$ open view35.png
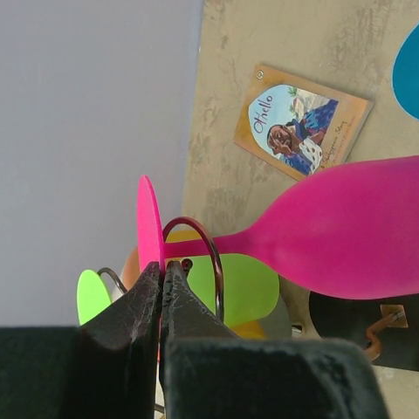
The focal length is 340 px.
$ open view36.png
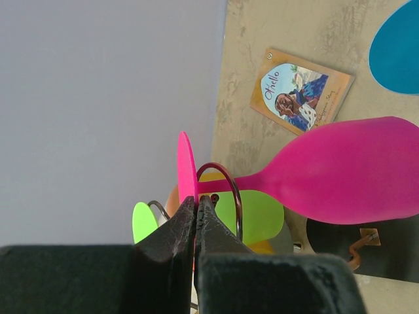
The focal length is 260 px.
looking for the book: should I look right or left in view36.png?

right

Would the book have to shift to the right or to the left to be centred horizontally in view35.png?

left

